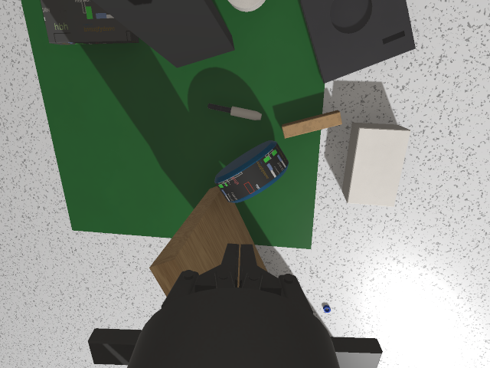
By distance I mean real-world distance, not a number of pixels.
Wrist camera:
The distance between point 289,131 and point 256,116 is 0.044 meters.
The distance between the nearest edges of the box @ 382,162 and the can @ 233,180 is 0.071 meters.
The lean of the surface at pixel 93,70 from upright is 90°.
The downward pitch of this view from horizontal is 69°.
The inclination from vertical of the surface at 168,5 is 18°.
